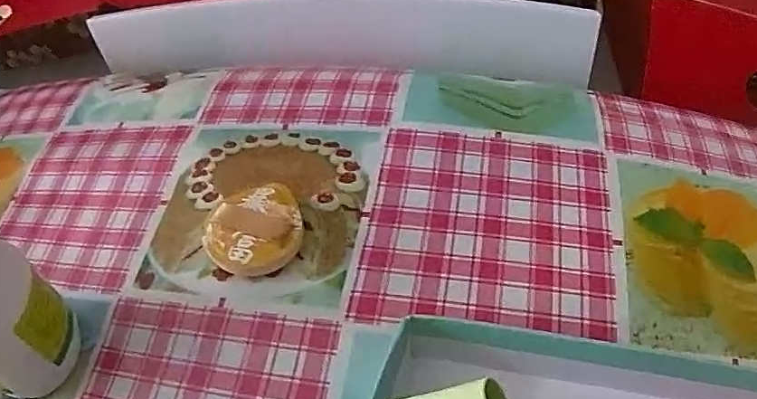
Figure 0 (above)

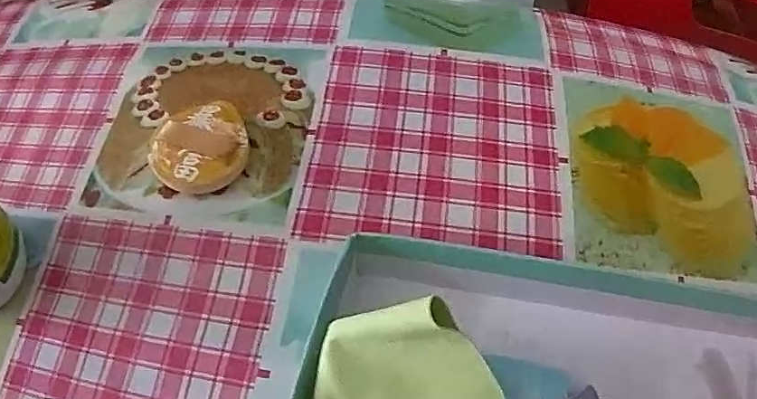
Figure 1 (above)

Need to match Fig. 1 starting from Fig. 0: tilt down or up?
Down
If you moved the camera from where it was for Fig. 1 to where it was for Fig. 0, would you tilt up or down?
Up
